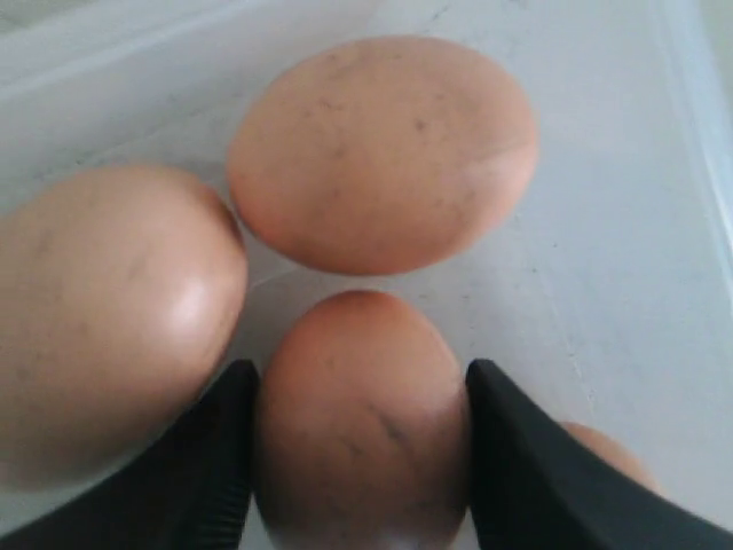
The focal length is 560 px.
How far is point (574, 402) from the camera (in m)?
0.146
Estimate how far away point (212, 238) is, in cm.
9.0
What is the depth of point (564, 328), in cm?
14.4
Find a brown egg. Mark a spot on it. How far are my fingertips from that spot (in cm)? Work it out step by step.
Where the fingertips would meet: pixel (362, 401), depth ≈ 12.0 cm
Brown egg: pixel (387, 149), depth ≈ 8.3 cm
Forward = object depth − fingertip depth = 8.3 − 12.0 = -3.7 cm
Right of the fingertips ≈ 0.4 cm
Down from the fingertips ≈ -4.7 cm
Distance = √(forward² + right² + down²) = √((-3.7)² + 0.4² + (-4.7)²) = 6.0 cm
